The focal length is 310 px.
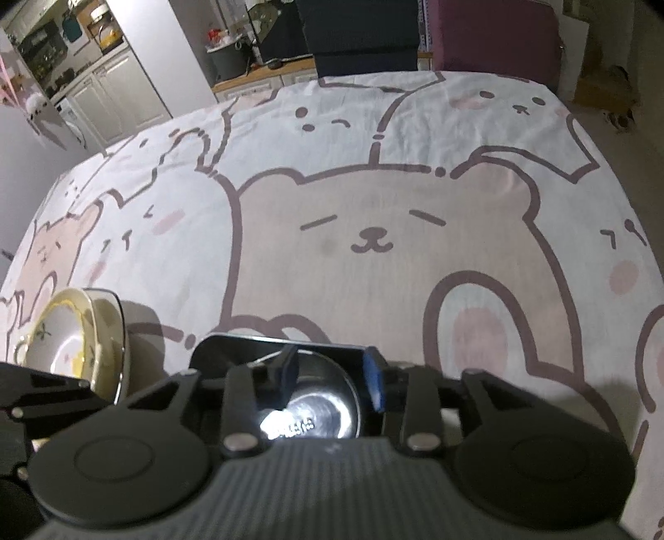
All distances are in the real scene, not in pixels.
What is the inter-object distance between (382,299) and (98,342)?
0.806 ft

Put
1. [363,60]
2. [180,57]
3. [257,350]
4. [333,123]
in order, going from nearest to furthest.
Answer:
[257,350], [333,123], [363,60], [180,57]

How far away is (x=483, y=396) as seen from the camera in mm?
71

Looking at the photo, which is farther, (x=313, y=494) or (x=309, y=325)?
(x=309, y=325)

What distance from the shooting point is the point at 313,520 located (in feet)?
0.122

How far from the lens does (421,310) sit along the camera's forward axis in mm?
229

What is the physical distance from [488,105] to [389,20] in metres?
0.694

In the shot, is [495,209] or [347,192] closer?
[495,209]

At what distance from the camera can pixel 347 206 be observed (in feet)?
0.960

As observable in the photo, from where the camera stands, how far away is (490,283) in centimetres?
22.6

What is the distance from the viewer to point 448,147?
307mm

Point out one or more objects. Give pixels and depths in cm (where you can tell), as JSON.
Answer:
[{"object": "bowl", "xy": [316, 416]}, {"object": "plate", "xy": [233, 349], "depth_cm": 20.1}, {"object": "bear-print cloth", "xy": [374, 208], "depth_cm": 28.5}]

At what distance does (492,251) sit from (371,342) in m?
0.130

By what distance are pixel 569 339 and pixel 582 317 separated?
25 millimetres

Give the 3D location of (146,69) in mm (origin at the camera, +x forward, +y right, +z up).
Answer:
(1508, -1325, 1522)

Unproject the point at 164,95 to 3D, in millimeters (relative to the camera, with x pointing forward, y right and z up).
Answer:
(1749, -1248, 1398)

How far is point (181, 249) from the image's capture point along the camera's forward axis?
1.035 ft

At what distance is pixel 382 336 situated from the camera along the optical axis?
0.743 ft
